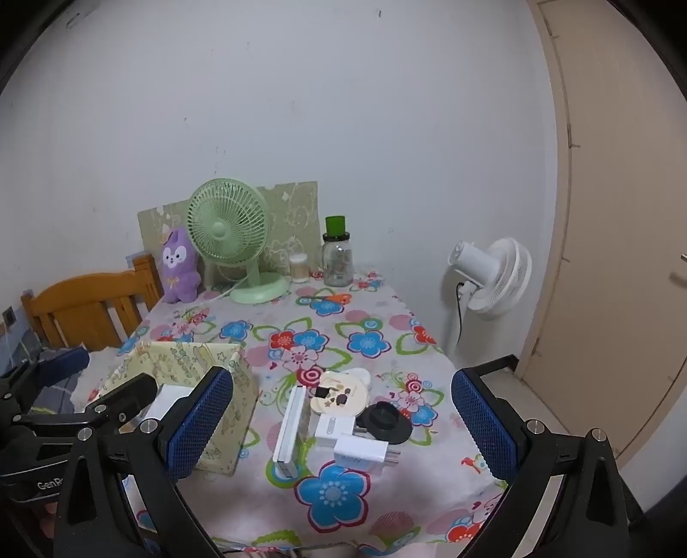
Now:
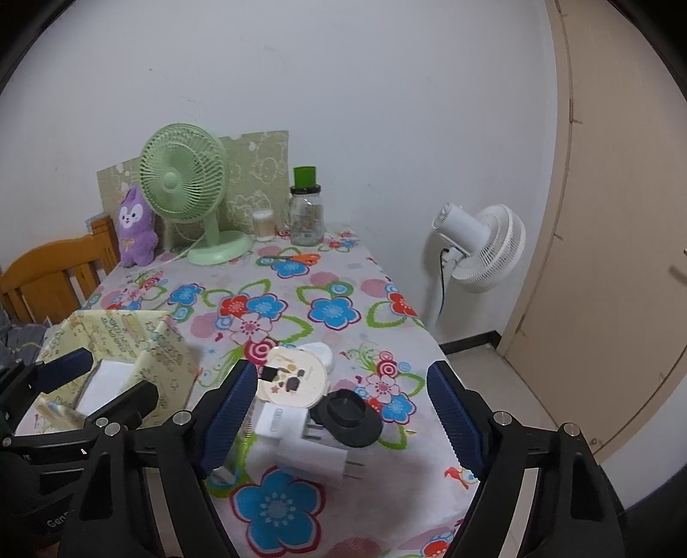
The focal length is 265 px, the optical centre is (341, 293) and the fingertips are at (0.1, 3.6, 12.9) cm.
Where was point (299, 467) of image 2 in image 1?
[350, 461]
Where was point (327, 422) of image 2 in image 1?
[369, 427]
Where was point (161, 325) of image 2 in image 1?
[236, 355]
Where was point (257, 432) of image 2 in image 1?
[316, 436]
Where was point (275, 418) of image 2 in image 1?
[330, 425]
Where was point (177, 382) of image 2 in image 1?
[246, 401]
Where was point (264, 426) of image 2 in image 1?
[322, 432]
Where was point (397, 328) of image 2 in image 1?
[421, 354]
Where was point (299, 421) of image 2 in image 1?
[349, 426]
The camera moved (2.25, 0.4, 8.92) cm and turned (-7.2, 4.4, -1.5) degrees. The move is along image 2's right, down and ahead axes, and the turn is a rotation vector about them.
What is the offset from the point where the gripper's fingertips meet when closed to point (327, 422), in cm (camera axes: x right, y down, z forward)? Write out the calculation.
In image 1: (369, 427)
Lens distortion: too large to triangulate
Depth by eye ≈ 24.1 cm
Right of the camera ≈ -1.4 cm
Down from the camera ≈ 12.8 cm
Offset = (right, down, depth) - fingertips = (-1.4, 12.8, 24.1) - (0.1, 3.6, 12.9) = (-1.5, 9.2, 11.2) cm
Would closing now pinch that exact spot? no
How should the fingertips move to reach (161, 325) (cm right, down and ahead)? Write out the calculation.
In image 1: (236, 355)
Lens distortion: too large to triangulate
Depth by eye ≈ 22.9 cm
Right of the camera ≈ -18.7 cm
Down from the camera ≈ 3.3 cm
Offset = (right, down, depth) - fingertips = (-18.7, 3.3, 22.9) - (0.1, 3.6, 12.9) = (-18.8, -0.3, 10.0) cm
Would closing now pinch that exact spot? no
